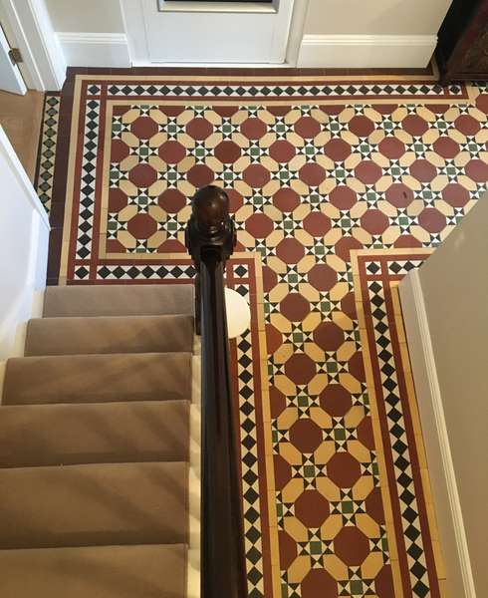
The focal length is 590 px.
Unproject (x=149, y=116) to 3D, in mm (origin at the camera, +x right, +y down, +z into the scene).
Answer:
(-445, -863, 2785)

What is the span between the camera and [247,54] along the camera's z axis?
287 centimetres

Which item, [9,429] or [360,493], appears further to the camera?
[360,493]

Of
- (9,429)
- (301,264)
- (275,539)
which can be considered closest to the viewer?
(9,429)

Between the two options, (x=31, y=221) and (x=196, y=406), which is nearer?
(x=196, y=406)

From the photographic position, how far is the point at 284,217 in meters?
2.60

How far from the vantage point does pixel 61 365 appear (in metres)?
1.88

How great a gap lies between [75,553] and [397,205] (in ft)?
6.43

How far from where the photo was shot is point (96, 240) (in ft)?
8.28

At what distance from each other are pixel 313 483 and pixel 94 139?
5.87 feet

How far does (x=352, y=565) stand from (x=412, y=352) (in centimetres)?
83

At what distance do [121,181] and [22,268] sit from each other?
0.72 metres

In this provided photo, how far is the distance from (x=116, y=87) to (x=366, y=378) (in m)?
1.80

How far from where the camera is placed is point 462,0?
2.64 metres

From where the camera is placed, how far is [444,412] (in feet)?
7.00

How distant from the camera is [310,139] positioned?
2.77 meters

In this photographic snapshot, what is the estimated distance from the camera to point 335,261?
253cm

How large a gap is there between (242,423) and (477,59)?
198 cm

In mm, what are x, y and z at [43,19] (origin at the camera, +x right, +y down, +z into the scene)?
(-874, -1217, 2568)

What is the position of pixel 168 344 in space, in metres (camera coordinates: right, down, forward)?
(-0.26, 0.15, 2.01)

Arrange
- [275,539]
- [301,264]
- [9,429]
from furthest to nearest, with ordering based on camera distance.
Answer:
[301,264] > [275,539] > [9,429]

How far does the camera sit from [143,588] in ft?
4.31
